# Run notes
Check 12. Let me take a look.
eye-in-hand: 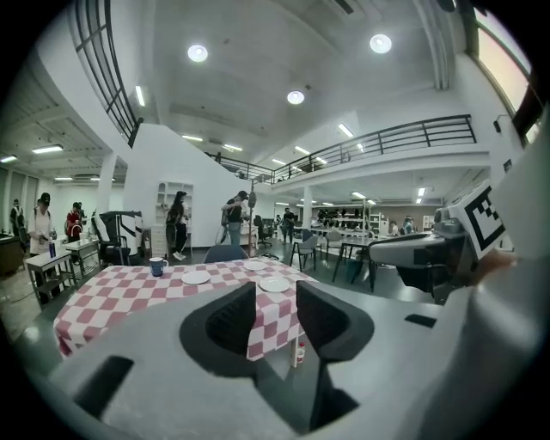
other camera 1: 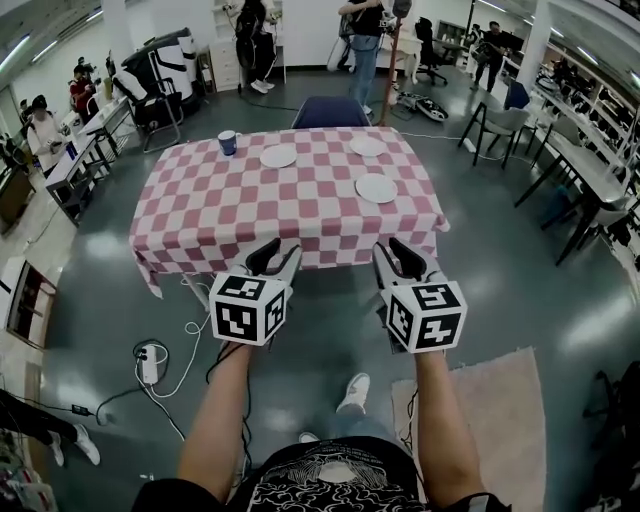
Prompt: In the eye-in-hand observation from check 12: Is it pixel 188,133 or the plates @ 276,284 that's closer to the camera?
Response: Looks like the plates @ 276,284.

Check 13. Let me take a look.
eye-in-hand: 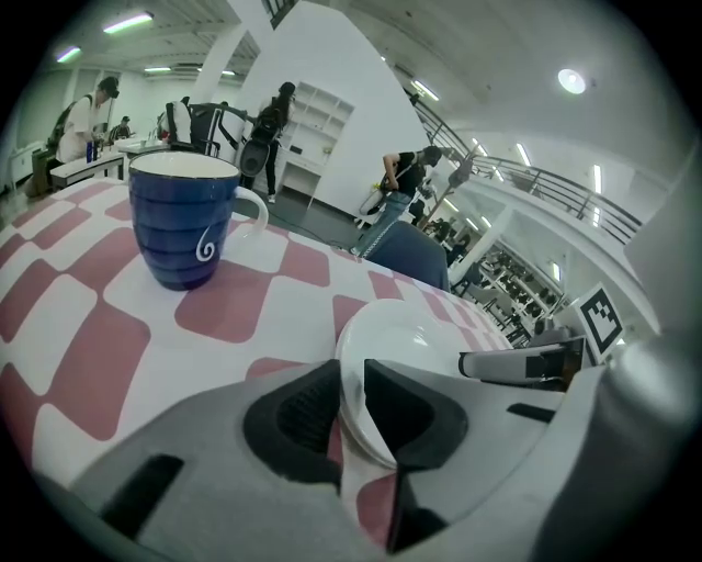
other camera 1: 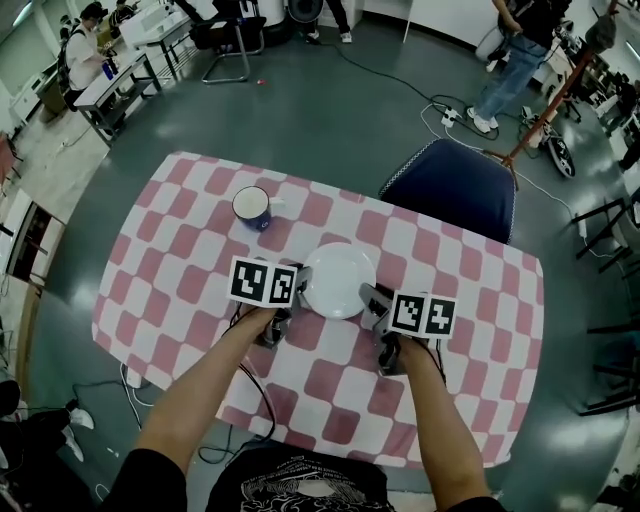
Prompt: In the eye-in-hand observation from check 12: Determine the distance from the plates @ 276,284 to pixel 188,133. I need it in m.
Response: I'd say 9.3m.

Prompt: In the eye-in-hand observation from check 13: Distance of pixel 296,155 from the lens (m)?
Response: Pixel 296,155 sits about 2.1m away.

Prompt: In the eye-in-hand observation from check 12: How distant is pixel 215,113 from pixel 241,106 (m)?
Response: They're about 1.4m apart.

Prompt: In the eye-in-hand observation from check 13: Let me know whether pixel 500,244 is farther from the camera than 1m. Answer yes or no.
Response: Yes

